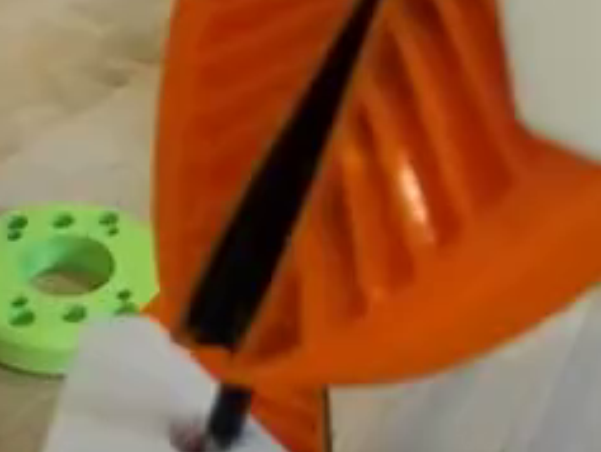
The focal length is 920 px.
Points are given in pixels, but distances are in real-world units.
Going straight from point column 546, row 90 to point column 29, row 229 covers 325 mm.
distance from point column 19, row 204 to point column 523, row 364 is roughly 243 mm
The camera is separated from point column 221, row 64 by 152 mm.
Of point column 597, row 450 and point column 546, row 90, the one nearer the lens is point column 546, row 90.
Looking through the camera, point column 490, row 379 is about 394 mm away.
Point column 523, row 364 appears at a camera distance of 404 mm.
